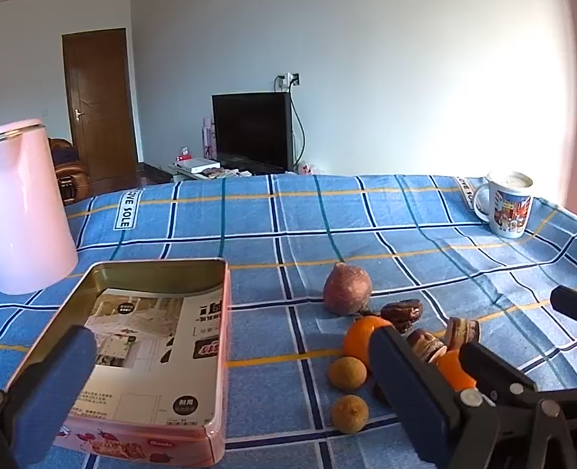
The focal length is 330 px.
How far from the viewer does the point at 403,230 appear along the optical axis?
1.637 feet

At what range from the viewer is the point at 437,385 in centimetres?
7.6

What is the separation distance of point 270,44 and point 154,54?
6.724ft

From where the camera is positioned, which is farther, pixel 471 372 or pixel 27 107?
pixel 27 107

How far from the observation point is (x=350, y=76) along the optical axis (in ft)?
4.888

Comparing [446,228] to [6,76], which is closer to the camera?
[446,228]

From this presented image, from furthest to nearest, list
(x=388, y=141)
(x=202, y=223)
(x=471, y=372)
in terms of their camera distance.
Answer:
(x=388, y=141), (x=202, y=223), (x=471, y=372)

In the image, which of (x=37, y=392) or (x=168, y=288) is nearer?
(x=37, y=392)

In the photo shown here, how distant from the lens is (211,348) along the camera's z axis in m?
0.263

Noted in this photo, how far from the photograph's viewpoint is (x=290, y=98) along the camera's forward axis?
181.9 centimetres

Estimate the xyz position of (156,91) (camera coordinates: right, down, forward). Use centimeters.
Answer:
(-145.3, -164.6, 328.3)

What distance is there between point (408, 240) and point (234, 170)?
1735 mm

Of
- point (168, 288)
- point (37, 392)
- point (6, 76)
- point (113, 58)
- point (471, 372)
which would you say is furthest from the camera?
point (113, 58)

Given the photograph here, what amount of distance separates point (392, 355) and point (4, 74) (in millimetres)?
4493

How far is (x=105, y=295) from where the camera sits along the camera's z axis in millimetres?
317

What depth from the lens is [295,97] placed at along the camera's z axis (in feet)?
5.905

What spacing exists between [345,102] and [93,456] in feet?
5.538

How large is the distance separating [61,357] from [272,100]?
5.855ft

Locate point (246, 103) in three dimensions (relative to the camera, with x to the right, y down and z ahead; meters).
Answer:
(-0.231, -0.787, 1.861)

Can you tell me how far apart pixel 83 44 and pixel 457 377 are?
4.659 meters

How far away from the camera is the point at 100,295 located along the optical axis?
1.036 feet

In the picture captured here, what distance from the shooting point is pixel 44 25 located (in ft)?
8.463

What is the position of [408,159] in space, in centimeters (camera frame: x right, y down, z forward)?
(56.0, -33.7, 141.4)
